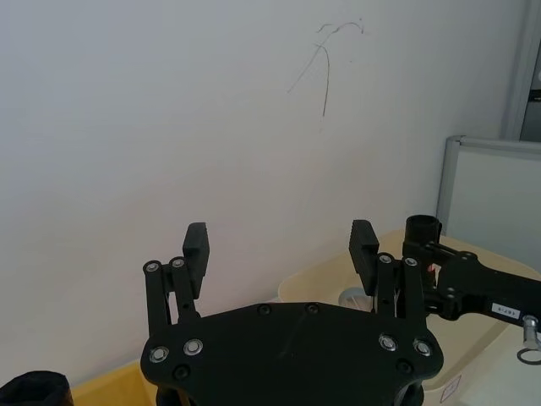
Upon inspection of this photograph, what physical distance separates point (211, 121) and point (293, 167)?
177 mm

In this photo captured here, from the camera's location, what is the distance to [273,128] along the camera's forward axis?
528mm

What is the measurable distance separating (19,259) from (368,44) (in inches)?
24.08

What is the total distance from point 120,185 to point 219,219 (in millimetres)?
153

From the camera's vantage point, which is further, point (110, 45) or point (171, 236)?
point (171, 236)

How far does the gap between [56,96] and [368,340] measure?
0.374 metres

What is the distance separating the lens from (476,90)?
882 mm

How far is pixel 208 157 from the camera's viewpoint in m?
0.468

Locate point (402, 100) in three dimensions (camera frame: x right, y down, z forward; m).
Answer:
(0.279, -0.218, 0.696)

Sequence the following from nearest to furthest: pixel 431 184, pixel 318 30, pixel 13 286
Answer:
pixel 13 286
pixel 318 30
pixel 431 184

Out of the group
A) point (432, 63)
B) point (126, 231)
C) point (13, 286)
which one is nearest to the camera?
point (13, 286)

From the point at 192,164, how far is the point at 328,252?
1.157ft

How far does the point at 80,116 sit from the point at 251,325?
34.0 centimetres

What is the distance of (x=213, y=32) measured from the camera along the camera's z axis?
0.420 meters

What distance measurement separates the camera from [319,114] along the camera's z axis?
572mm

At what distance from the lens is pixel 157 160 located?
1.385 ft

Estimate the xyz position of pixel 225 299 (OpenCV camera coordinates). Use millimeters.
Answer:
(-72, 153, 538)

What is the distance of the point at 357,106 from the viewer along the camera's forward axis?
62.2cm

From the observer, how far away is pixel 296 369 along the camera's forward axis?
0.101m

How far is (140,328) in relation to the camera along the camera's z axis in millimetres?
454

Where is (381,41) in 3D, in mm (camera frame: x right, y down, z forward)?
(207, -299, 610)

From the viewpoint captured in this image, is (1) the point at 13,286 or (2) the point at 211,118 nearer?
(1) the point at 13,286

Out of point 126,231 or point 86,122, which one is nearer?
point 86,122
